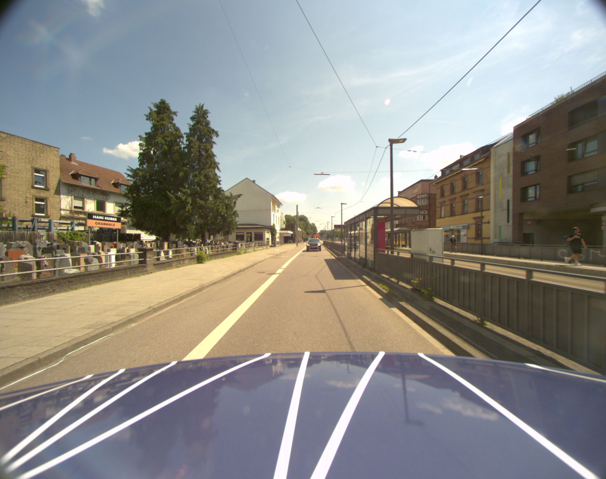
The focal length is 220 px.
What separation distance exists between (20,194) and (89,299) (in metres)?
30.1

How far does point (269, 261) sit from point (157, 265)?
7.95 metres

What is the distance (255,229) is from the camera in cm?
3948

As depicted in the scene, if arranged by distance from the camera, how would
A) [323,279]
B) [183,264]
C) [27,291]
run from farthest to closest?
[183,264] → [323,279] → [27,291]

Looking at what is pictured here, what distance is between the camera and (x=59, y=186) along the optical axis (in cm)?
2634

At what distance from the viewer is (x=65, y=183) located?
26.3m

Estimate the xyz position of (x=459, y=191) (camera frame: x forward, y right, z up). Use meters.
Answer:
(35.23, 25.31, 7.66)

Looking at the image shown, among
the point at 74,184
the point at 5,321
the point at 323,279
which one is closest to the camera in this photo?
the point at 5,321

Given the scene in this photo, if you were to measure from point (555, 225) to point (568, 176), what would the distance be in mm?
7770

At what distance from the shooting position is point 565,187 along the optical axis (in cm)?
1995

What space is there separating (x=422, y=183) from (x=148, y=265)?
171 feet

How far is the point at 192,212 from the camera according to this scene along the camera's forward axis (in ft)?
67.8

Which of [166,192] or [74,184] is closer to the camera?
[166,192]

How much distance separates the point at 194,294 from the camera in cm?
663

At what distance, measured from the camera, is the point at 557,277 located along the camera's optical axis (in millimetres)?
9315

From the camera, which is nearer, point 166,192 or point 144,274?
point 144,274

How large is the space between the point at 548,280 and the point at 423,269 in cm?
803

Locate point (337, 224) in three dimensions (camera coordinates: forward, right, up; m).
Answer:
(29.13, 4.59, 1.94)

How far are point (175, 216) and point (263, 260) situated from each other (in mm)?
10315

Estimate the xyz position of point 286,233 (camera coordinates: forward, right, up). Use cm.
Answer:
(6320, -478, 170)

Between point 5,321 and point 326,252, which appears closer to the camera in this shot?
point 5,321

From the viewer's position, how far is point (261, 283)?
8410mm

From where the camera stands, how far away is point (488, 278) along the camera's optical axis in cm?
921
